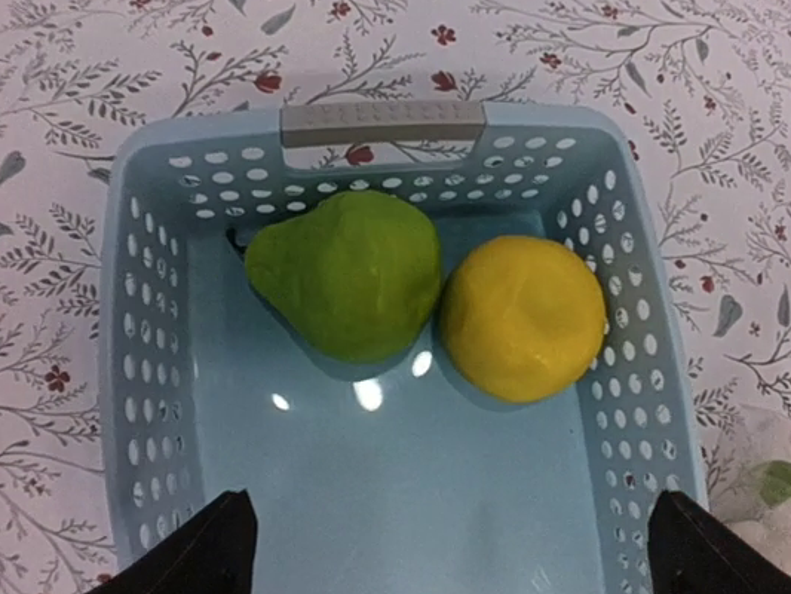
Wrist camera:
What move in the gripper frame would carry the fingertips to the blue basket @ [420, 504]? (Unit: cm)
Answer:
left by 1.5 centimetres, down by 11.0 centimetres and forward by 9.1 centimetres
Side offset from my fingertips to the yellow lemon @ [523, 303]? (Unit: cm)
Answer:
right by 2.8 centimetres
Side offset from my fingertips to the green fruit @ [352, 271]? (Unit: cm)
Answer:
left by 3.7 centimetres
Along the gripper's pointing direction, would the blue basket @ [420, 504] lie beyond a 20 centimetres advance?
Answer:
no
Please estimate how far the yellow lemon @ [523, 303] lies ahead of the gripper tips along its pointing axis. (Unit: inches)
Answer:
4.5 inches
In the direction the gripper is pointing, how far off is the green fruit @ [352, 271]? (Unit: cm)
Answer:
10.2 centimetres
